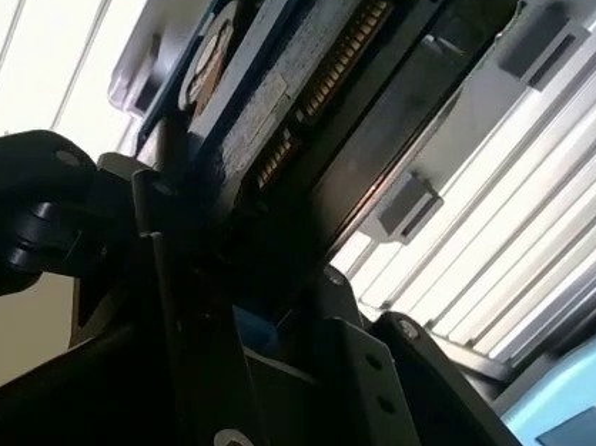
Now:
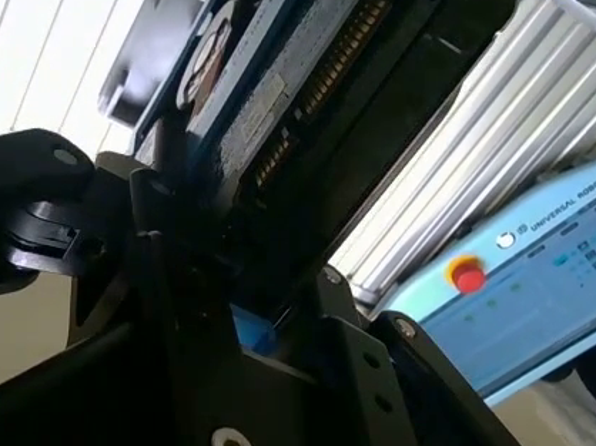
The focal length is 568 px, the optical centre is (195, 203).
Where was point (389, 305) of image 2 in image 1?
[534, 391]
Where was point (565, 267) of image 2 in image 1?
out of view
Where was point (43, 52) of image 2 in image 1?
[19, 5]
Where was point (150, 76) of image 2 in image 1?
hidden
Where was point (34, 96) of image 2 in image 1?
[6, 78]
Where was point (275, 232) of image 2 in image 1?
moved
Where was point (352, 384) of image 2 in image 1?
on the gripper
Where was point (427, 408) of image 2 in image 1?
on the gripper
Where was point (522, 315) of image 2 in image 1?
out of view
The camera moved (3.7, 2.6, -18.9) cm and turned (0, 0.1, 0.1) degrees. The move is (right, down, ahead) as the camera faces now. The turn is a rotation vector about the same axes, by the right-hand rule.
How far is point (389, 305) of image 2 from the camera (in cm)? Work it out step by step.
Same point in image 1: (534, 391)
Lens distortion: small
Without the rotation = (534, 391) rotated by (0, -0.1, -0.1) degrees = (533, 390)
Disparity in x = 533 - 389 = 144 px
Pixels from centre = 533 - 195 = 338 px
Depth = (focal length × move right - pixels from centre × move ahead) / disparity = (568 × 3.7 - 338 × (-18.9)) / 144 = (2101.6 - (-6388.2)) / 144 = 8489.8 / 144 = 59.0 cm
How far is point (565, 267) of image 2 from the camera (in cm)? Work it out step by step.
Same point in image 1: out of view, so can't triangulate
Estimated depth ≈ 56.1 cm
